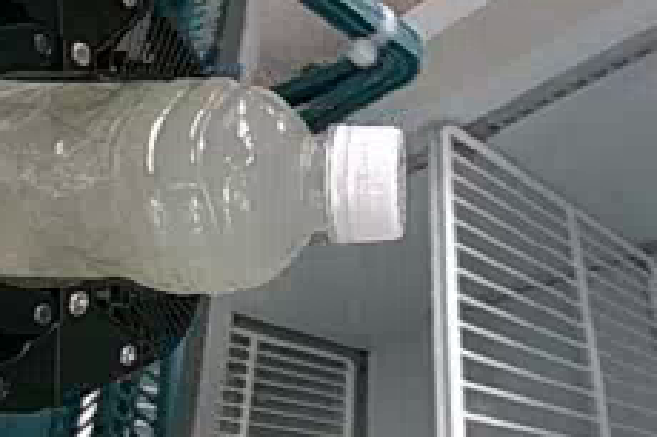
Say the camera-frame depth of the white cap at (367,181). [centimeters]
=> About 15.6 cm from the camera.
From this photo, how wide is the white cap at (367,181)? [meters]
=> 0.020 m, roughly.
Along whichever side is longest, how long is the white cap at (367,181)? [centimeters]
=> 2.9 cm.
